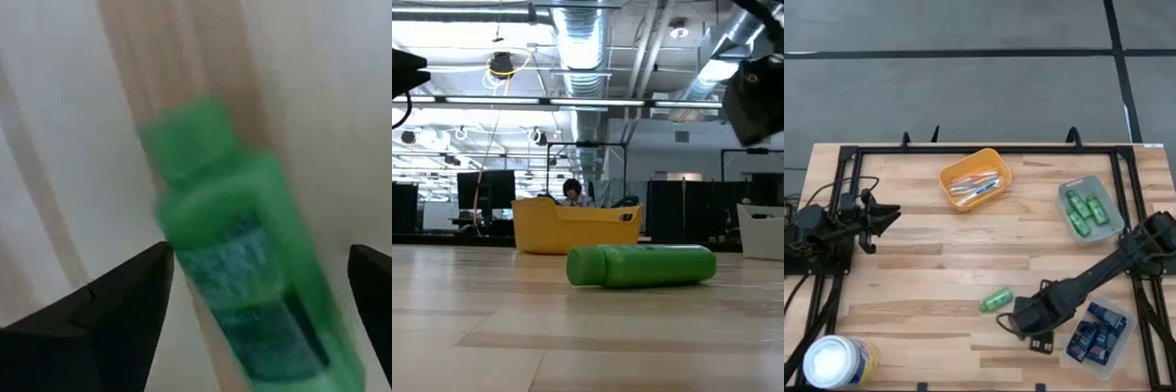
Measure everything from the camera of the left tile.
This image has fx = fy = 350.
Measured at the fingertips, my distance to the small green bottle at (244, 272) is 1.5 cm.
